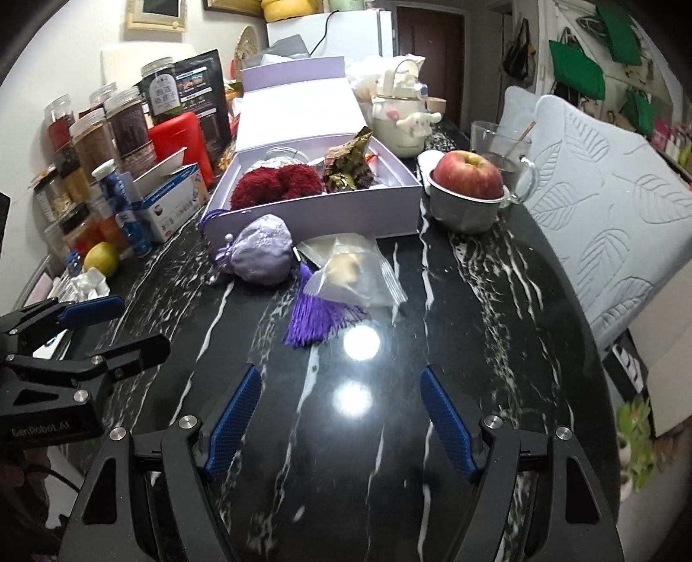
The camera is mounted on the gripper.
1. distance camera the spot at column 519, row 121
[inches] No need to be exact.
approximately 24 inches
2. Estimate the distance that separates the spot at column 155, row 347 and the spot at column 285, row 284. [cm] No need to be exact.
approximately 14 centimeters
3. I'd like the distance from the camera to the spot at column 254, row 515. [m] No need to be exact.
approximately 0.11 meters
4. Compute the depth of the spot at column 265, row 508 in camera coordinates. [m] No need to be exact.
approximately 0.12 meters
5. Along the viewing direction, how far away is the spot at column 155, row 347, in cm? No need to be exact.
approximately 12 centimeters
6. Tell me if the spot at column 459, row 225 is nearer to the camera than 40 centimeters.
yep
